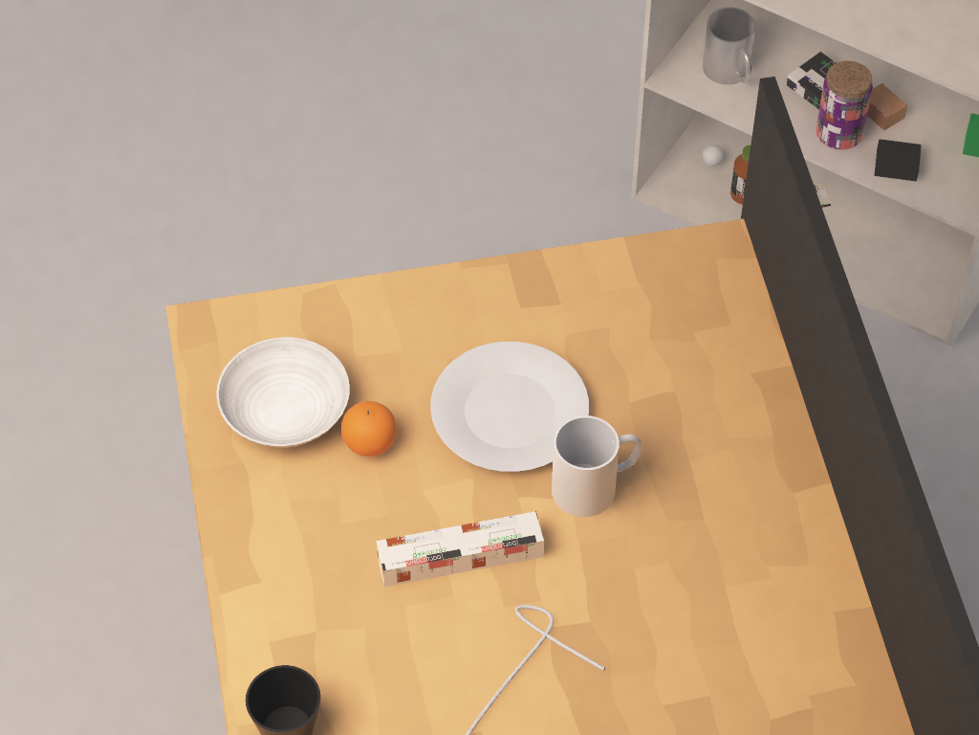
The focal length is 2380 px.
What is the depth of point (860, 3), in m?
3.763
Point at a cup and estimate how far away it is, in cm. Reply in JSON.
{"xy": [283, 701], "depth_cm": 282.1}
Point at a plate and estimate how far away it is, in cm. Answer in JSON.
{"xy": [506, 405], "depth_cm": 308.5}
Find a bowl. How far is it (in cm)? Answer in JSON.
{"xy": [283, 391], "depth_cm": 309.7}
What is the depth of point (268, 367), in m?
3.106
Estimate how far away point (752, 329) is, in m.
3.163
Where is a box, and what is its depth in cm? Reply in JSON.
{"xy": [460, 548], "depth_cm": 291.6}
